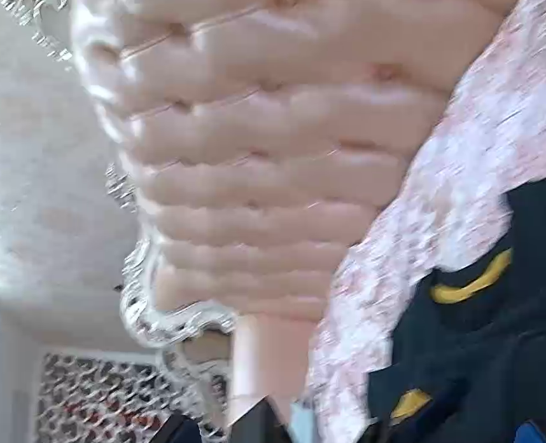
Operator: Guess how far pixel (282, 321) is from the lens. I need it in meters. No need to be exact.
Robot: Close to 1.07 m.
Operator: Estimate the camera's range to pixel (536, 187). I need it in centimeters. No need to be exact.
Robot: The depth is 18 cm.
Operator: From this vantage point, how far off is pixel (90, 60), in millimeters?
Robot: It's roughly 580 mm from the lens.
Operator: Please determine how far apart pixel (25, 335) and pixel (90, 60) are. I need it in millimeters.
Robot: The distance is about 2611 mm.
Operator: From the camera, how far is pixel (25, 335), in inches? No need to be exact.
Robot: Its depth is about 95 in.
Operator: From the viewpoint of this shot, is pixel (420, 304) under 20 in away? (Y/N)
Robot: Y
